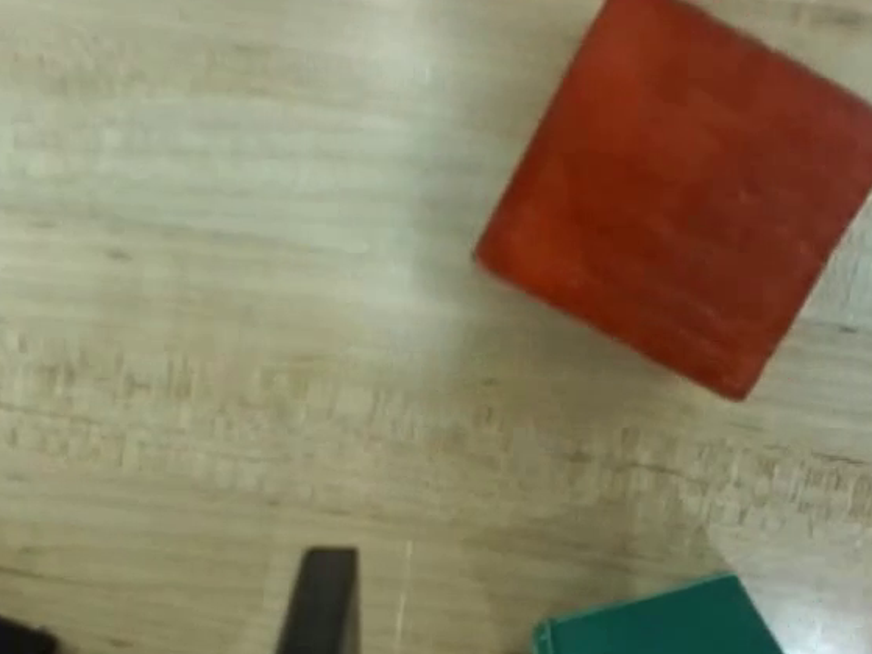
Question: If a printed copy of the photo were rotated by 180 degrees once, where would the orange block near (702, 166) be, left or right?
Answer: Left

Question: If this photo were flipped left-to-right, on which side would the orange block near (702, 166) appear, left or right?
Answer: Left

